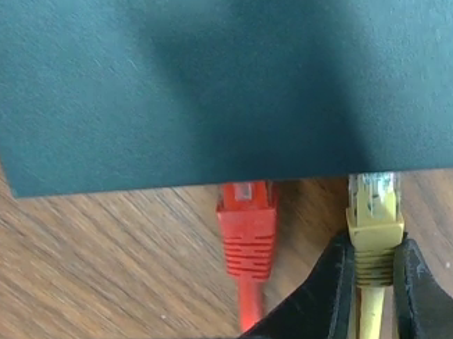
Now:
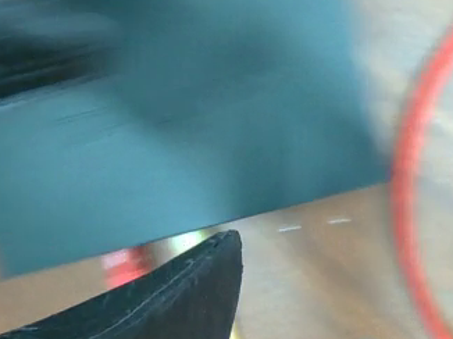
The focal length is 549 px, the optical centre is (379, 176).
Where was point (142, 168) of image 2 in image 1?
[365, 42]
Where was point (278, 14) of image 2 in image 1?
out of view
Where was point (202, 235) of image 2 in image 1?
[394, 175]
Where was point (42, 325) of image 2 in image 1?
on the gripper
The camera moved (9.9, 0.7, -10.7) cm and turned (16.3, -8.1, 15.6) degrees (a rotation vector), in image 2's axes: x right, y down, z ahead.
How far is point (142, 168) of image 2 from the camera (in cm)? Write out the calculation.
Same point in image 1: (365, 42)
Lens distortion: small
With the camera's turn undone = (365, 42) rotated by (-16.3, 8.1, -15.6) degrees = (428, 197)
Disparity in x = 428 - 142 = 286 px
Pixels from centre = 428 - 379 = 49 px
Depth = (focal length · move right - pixels from centre · move ahead) / disparity = (549 · 9.9 - 49 · (-10.7)) / 286 = (5435.1 - (-524.3)) / 286 = 5959.4 / 286 = 20.8 cm
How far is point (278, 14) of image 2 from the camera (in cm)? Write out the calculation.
Same point in image 1: out of view, so can't triangulate
Estimated depth ≈ 20.1 cm
